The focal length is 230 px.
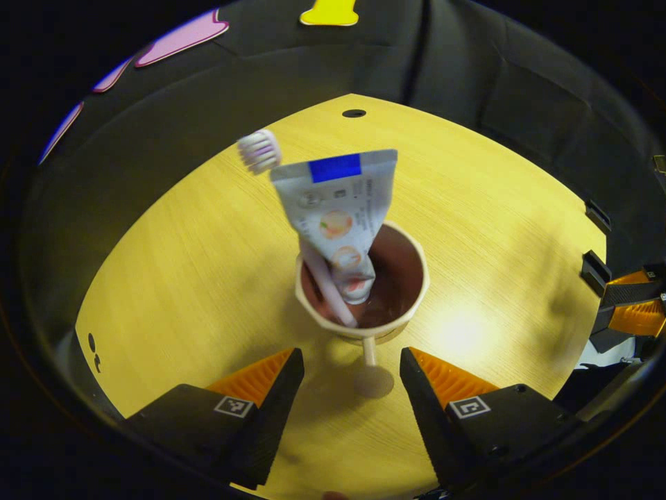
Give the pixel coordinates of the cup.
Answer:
[364, 295]

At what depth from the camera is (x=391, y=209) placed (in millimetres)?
278

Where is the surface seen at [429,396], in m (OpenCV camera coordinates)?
(0.043, 0.077, 0.075)

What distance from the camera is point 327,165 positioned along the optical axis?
8.1cm

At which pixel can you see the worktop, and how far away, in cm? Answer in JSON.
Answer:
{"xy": [187, 278], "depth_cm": 25.9}

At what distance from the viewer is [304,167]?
3.15 inches

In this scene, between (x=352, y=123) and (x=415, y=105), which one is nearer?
(x=352, y=123)

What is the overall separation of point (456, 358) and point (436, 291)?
87 millimetres

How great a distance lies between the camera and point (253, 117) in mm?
366

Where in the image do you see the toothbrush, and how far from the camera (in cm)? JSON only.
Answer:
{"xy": [319, 271], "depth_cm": 13.2}

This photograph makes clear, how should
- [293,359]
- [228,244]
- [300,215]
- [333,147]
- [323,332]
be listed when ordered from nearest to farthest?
[300,215] → [293,359] → [323,332] → [228,244] → [333,147]

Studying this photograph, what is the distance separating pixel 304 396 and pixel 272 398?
5.18 inches

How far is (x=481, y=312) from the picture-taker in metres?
0.192

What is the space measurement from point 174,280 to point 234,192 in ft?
0.600

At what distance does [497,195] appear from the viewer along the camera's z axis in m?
0.267

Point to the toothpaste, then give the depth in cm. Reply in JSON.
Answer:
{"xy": [340, 208], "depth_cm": 9.8}

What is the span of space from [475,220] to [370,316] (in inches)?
7.88

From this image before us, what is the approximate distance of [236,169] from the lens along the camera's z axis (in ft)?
1.183

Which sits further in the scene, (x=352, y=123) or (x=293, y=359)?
(x=352, y=123)

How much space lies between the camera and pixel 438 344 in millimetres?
186

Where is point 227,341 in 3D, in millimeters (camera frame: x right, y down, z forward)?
(-122, 115, 212)
